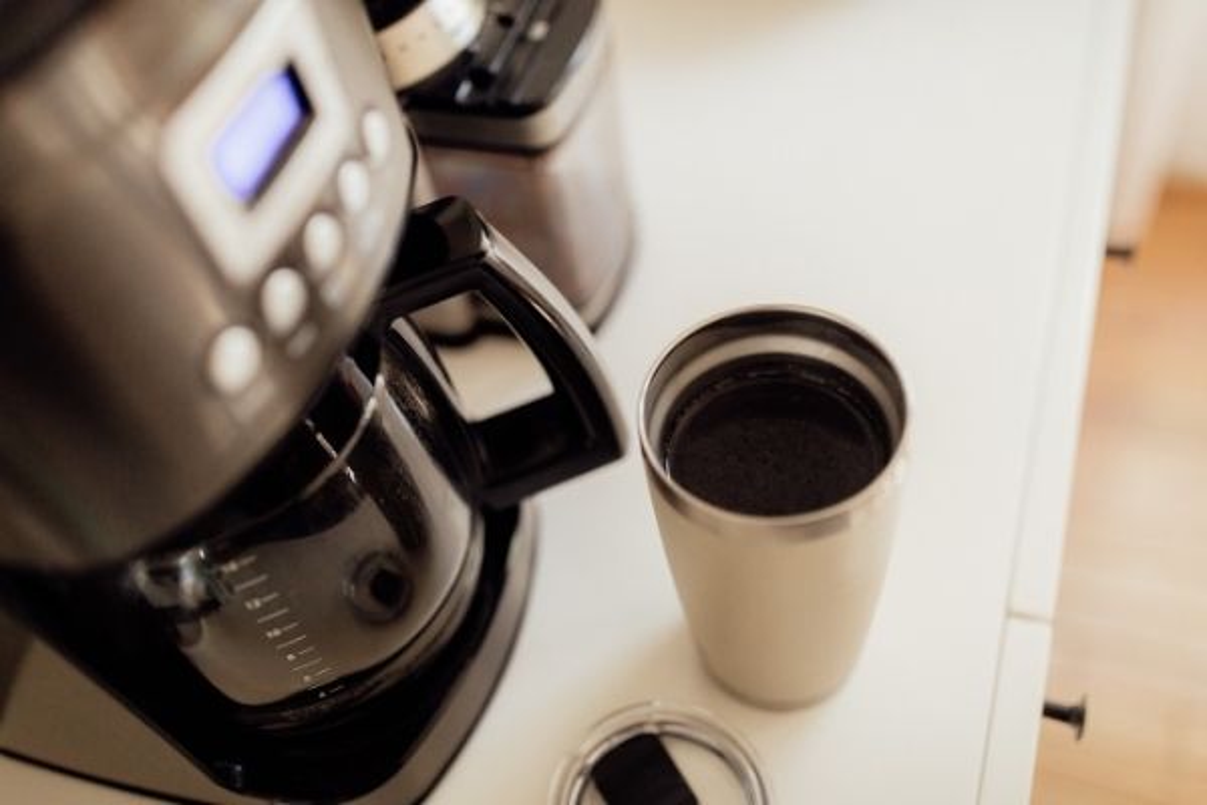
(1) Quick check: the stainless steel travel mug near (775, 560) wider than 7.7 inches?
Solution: Nope
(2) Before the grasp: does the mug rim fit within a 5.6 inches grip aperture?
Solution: Yep
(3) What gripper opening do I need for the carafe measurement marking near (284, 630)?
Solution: 0.5 inches
